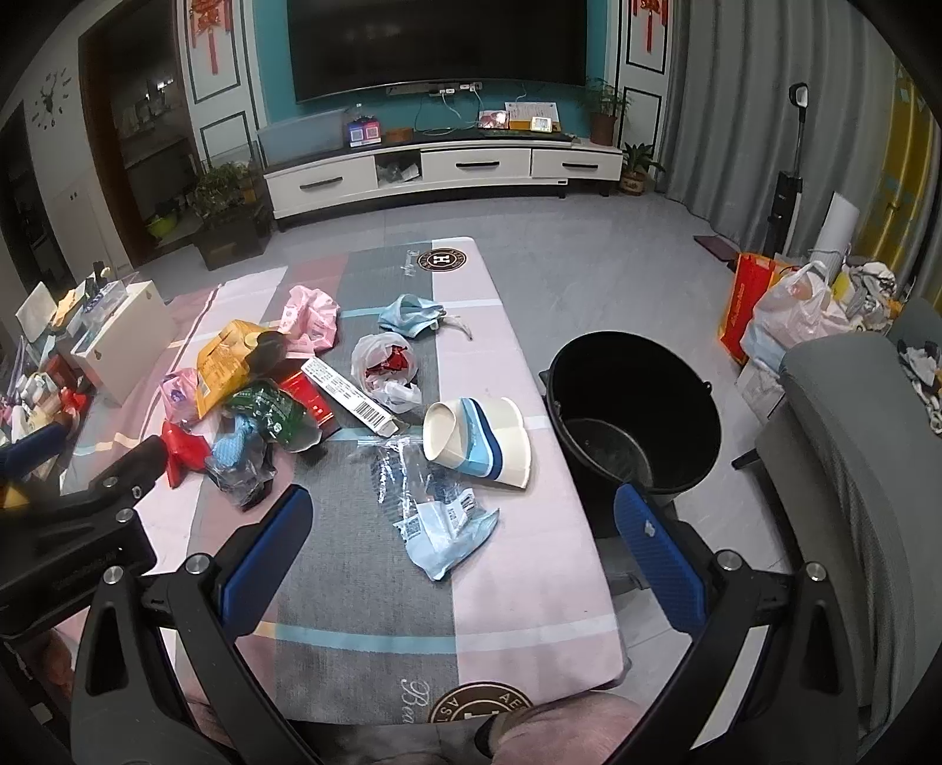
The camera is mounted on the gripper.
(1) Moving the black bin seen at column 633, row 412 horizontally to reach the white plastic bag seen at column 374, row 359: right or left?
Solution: left
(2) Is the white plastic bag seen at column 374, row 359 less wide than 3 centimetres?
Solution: No
